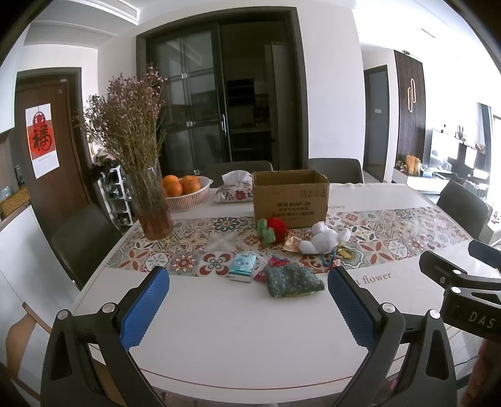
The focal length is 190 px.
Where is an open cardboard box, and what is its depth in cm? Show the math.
Position in the image: (290, 200)
Endpoints: (252, 201), (329, 197)
Span in pixels = √((329 − 252)² + (201 − 197)²) = 77 px
Actual span ≈ 23.4 cm
Distance from the camera = focal length × actual span ÷ span in pixels = 190 × 23.4 ÷ 77 = 57.7 cm
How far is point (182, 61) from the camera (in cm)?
134.7
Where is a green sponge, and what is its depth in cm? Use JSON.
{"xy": [293, 279], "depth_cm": 39.7}
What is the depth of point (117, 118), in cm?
38.9
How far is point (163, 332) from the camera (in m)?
0.315
